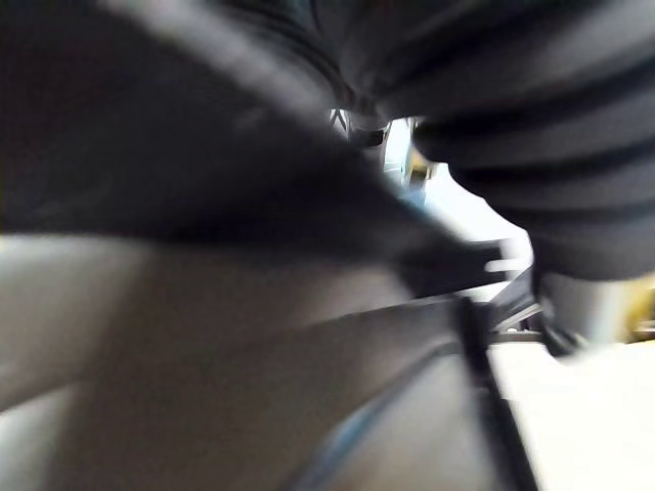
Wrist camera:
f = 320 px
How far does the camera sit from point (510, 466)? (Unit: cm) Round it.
16 centimeters
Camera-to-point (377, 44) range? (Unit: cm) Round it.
6 centimeters
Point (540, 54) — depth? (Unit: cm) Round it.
6 centimeters
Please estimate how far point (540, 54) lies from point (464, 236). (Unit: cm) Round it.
5 centimeters
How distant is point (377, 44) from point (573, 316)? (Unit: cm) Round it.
15 centimeters
